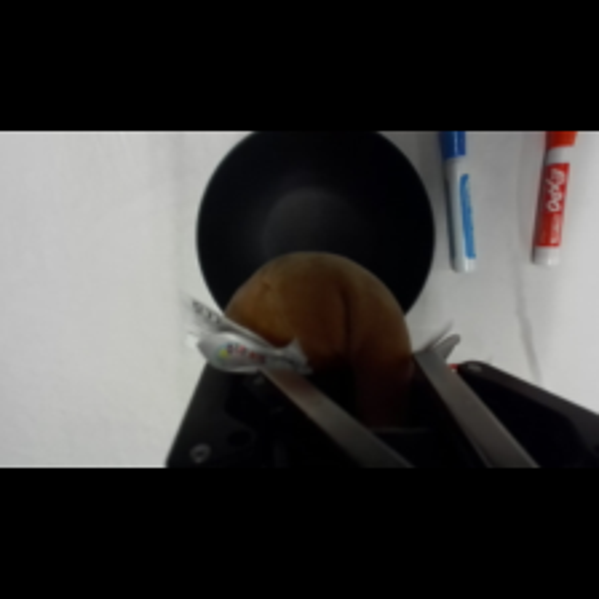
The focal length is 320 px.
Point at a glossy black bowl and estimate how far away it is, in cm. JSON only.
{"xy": [356, 196], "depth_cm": 27.8}
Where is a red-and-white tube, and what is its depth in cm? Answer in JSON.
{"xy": [560, 145], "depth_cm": 25.6}
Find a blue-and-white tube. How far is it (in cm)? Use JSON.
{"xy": [453, 148], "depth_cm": 25.8}
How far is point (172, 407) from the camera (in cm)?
34.6
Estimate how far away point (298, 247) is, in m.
0.294
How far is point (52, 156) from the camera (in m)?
0.297
